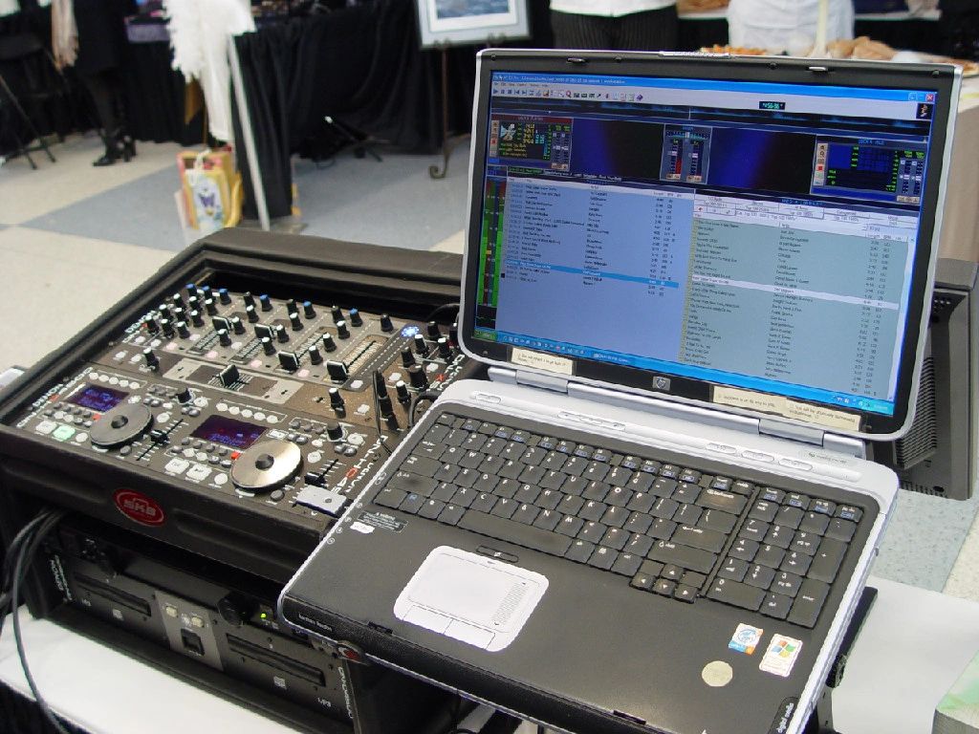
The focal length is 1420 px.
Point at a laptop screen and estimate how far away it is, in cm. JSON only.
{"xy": [705, 235], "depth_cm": 108.6}
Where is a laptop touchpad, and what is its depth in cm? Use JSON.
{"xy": [471, 598], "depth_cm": 101.1}
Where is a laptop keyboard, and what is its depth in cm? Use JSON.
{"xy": [628, 515], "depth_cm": 104.3}
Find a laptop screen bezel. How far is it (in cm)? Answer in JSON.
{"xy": [725, 73], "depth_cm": 105.8}
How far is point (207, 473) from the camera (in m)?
1.179
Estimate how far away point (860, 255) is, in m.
1.030
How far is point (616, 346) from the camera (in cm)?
114.7
